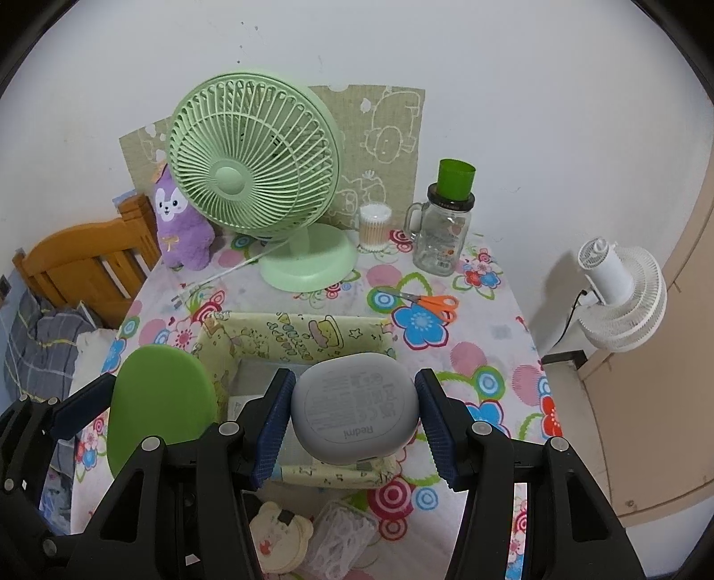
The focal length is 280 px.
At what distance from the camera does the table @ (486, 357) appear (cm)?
34.6

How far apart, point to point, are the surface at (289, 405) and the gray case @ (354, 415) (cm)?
2.9

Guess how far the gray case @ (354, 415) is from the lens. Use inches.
3.8

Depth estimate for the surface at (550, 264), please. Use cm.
61.6

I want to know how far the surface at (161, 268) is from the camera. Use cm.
47.8

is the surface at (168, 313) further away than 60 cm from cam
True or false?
False

